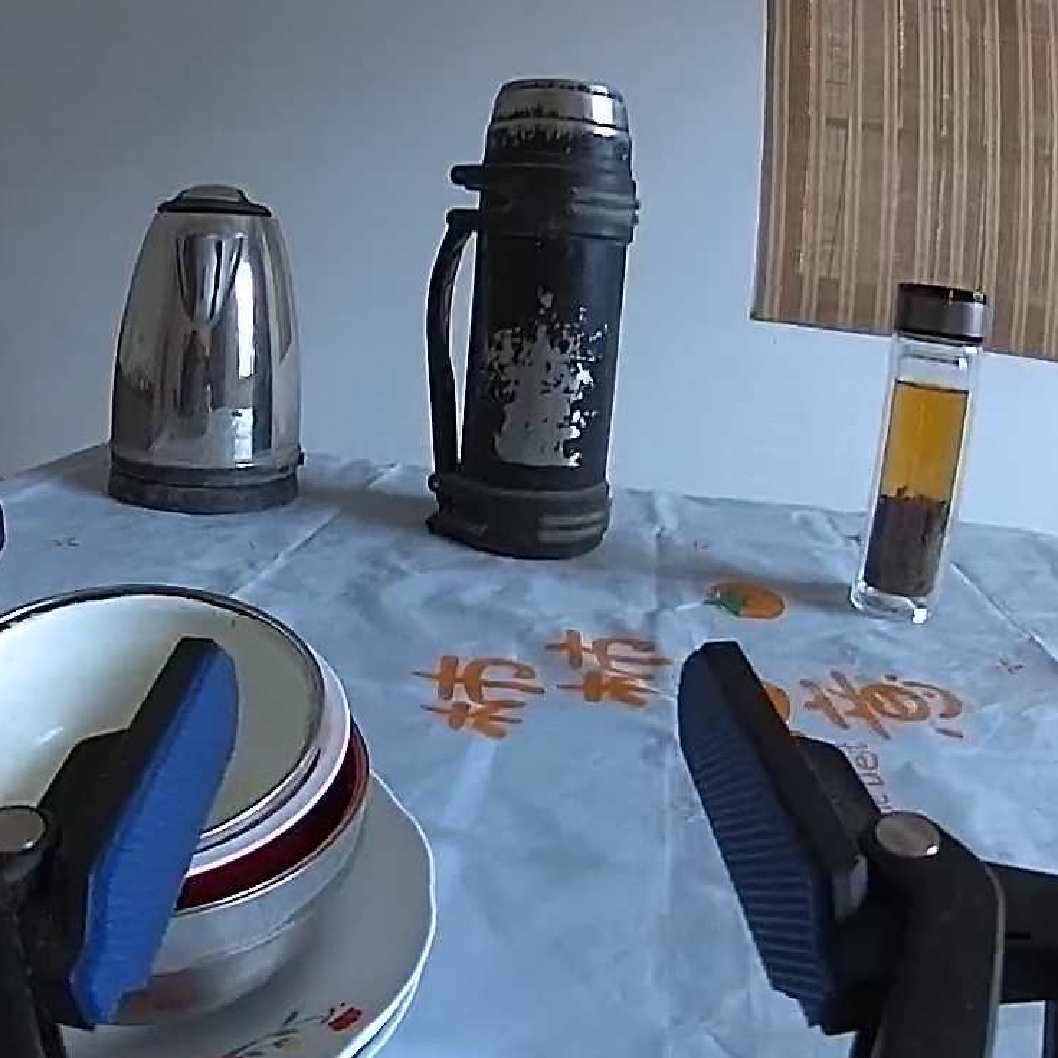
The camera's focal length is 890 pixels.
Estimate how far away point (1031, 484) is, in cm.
169.3
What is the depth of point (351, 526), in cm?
65.8
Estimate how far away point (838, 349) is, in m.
1.773
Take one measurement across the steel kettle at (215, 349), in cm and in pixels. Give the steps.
True size ~ 14.6 cm
Opposite edges: (117, 349), (297, 349)
Size in the image = 297 - 117 = 180 px
